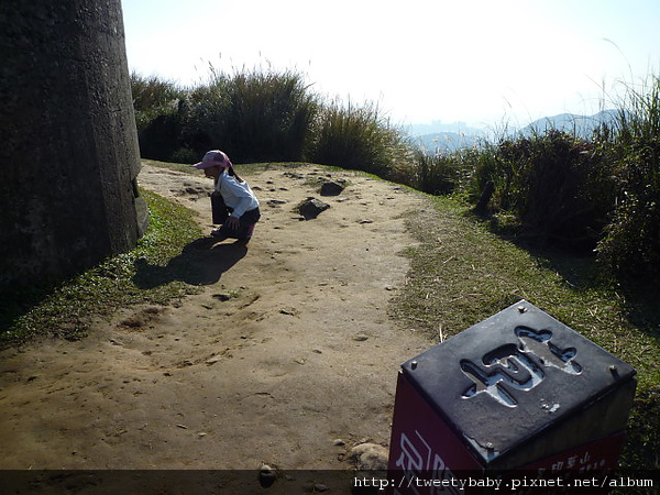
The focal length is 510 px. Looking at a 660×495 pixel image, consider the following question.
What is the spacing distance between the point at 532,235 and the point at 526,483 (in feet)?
12.8

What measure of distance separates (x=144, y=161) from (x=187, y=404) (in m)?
7.09

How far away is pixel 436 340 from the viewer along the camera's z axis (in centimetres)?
320

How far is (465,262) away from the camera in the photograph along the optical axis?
4.43m

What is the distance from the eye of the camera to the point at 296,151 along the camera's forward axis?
1051cm

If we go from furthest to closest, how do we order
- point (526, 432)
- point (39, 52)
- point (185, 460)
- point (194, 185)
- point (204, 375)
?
1. point (194, 185)
2. point (39, 52)
3. point (204, 375)
4. point (185, 460)
5. point (526, 432)

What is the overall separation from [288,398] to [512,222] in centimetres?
348

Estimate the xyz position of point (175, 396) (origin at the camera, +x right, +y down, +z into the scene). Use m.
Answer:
(-0.79, 0.76, 2.60)

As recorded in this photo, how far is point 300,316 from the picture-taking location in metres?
3.52

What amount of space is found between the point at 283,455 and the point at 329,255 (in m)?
2.75

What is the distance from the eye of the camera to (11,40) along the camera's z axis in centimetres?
316

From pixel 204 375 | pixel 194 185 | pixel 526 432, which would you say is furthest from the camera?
pixel 194 185

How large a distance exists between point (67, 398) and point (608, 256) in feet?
12.2

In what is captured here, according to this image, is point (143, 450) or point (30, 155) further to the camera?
point (30, 155)

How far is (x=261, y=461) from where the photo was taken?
7.09 feet

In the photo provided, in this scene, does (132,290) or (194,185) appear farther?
(194,185)

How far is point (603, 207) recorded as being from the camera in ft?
15.6

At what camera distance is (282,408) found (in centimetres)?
248

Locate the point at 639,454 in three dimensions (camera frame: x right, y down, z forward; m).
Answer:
(1.39, 0.93, 2.28)

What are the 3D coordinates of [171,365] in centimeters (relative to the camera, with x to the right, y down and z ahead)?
(-95, 71, 304)

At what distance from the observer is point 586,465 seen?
1.48 meters

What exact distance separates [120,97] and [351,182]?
14.2 feet

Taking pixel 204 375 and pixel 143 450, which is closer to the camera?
pixel 143 450
